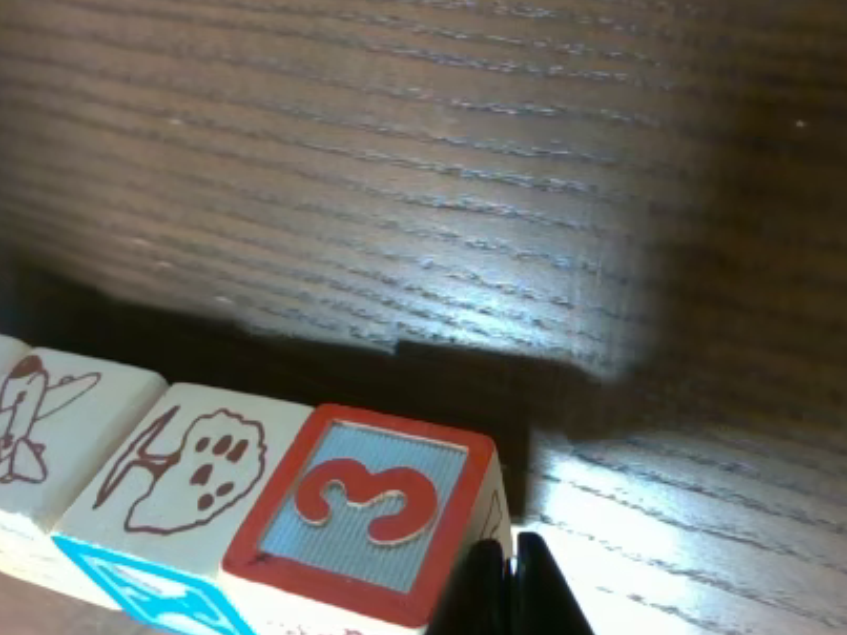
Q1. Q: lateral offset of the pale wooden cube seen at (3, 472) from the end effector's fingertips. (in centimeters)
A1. 7.7 centimeters left.

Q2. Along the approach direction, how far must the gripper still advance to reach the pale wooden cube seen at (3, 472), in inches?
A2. Approx. 0.6 inches.

